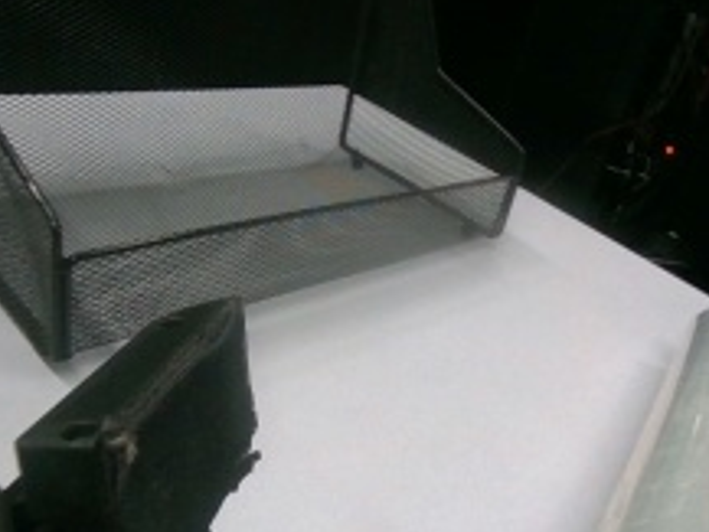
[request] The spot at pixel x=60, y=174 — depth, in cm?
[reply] 46.5cm
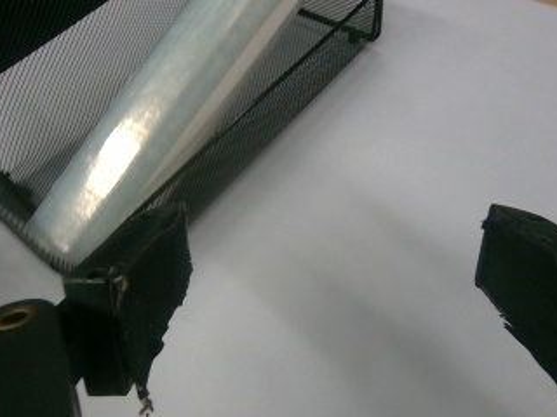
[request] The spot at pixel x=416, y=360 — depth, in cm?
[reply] 21.2cm
